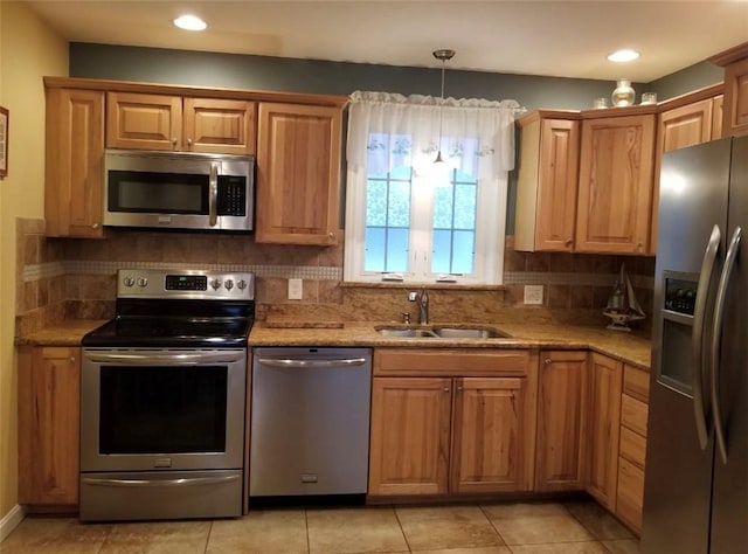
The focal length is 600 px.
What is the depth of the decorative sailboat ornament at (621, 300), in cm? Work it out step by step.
Edge pixels: (621, 265), (644, 319)
Physical span ≈ 35.5 cm
Span in the image = √((644 - 621)² + (319 - 265)²) = 59 px
Distance = focal length · physical span / span in the image = 600 · 35.5 / 59 = 361.0 cm
